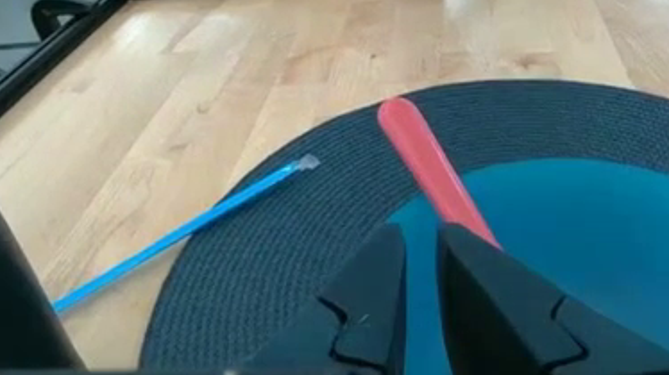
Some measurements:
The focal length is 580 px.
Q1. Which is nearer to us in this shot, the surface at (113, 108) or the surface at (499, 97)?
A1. surface at (499, 97)

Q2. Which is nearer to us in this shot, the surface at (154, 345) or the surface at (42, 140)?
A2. surface at (154, 345)

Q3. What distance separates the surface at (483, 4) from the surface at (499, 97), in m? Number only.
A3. 0.179

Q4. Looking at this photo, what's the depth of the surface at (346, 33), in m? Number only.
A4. 0.544

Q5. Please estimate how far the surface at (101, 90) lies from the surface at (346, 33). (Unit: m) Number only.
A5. 0.234

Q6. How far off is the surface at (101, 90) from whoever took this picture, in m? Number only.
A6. 0.540

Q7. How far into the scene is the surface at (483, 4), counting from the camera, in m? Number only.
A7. 0.544

